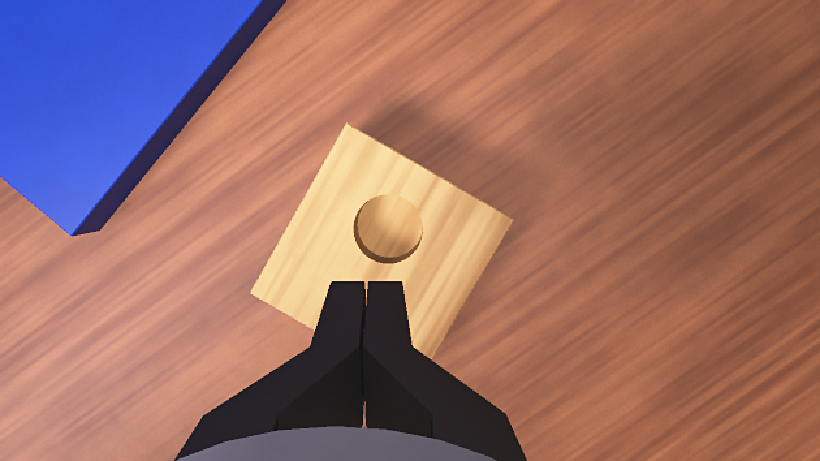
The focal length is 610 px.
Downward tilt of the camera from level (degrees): 84
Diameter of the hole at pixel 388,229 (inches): 1
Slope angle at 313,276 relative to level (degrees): 0
